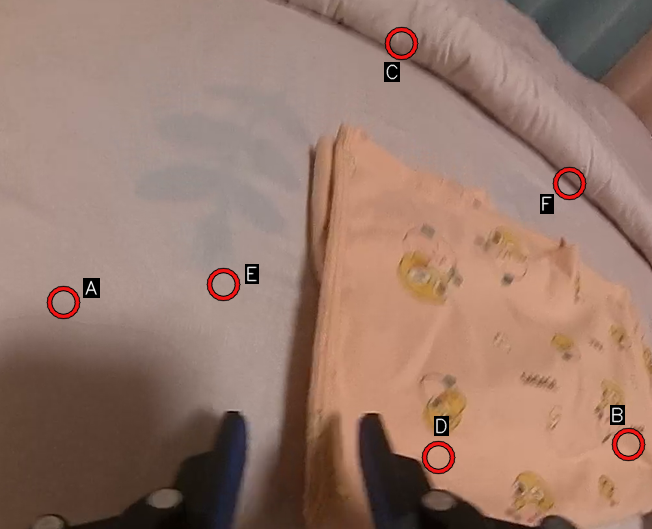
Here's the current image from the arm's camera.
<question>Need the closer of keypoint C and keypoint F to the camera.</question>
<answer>From the camera's viewpoint, the closer of keypoint C and keypoint F is keypoint C.</answer>
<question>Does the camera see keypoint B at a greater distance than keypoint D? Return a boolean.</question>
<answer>True</answer>
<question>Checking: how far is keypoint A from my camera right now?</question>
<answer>The image puts keypoint A at a depth of 0.123m.</answer>
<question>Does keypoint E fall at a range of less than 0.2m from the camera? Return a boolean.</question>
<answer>True</answer>
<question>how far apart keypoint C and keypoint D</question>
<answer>The segment joining keypoint C and keypoint D has a length of 0.396m.</answer>
